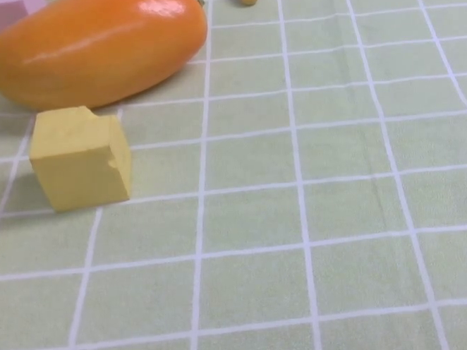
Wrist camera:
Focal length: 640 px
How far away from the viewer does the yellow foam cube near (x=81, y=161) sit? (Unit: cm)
29.2cm

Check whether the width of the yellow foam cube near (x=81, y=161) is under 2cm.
no

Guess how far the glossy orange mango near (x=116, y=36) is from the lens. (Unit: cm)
34.6cm

